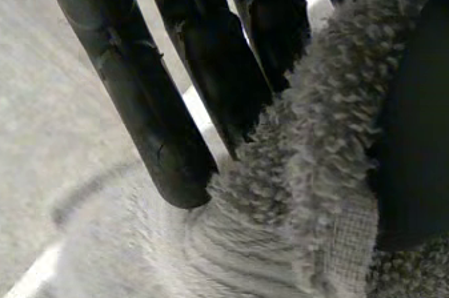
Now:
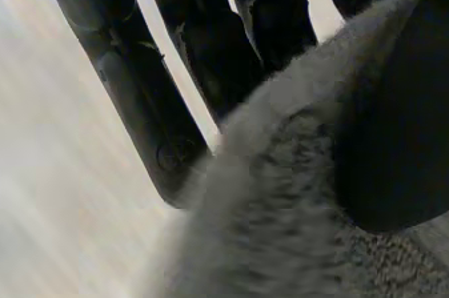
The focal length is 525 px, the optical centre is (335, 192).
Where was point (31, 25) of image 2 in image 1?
out of view
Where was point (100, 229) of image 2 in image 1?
out of view
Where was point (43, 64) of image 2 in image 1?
out of view
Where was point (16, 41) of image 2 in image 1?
out of view
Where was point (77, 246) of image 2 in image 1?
out of view
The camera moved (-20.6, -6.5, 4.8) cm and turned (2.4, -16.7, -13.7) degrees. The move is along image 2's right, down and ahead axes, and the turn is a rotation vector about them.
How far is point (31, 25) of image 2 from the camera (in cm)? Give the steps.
Same point in image 1: out of view, so can't triangulate
Depth by eye ~ 49.8 cm
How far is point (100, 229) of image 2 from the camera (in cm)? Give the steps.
Same point in image 1: out of view, so can't triangulate
Depth by eye ~ 54.3 cm
